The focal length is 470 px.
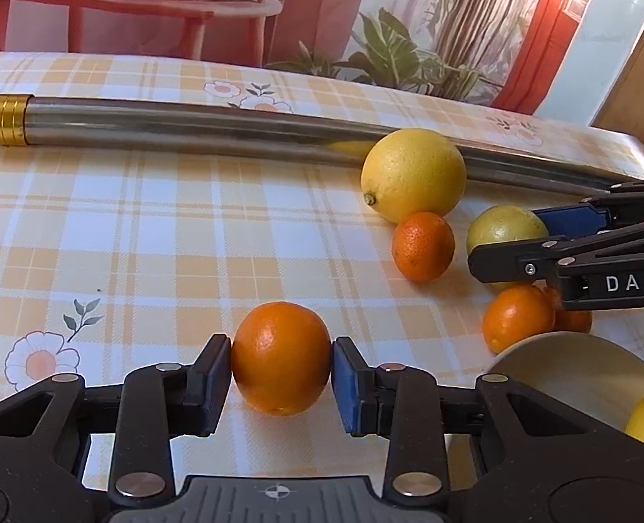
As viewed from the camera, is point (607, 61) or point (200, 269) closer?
point (200, 269)

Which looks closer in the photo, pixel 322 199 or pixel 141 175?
pixel 141 175

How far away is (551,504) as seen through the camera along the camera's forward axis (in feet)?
0.181

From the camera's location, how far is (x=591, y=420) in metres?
0.076

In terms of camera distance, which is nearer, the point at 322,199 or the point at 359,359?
the point at 359,359

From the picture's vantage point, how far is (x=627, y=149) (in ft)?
1.722

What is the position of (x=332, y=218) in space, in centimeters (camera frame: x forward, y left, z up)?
(26.1, -0.6, 2.4)

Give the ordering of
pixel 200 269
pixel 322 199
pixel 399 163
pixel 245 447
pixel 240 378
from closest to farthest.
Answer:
pixel 240 378, pixel 245 447, pixel 200 269, pixel 399 163, pixel 322 199

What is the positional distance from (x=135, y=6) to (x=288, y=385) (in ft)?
2.033

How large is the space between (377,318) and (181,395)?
0.134 m

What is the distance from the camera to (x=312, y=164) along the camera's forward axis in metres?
0.288

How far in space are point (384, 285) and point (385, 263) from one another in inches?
0.60

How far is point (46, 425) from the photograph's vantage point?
70 millimetres

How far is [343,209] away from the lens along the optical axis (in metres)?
0.268

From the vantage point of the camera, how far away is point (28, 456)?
0.059 metres

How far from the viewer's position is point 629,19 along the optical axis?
79.2 centimetres

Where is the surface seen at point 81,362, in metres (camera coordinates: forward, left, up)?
(0.164, 0.093, -0.041)

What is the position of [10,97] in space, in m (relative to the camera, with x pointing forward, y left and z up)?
(0.213, 0.175, 0.092)

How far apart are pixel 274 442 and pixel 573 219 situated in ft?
0.628

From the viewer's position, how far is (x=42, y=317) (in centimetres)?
17.0

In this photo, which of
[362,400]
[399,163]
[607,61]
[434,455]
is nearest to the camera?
[434,455]

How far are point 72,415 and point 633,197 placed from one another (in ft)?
0.845

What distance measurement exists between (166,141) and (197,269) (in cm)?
8.7
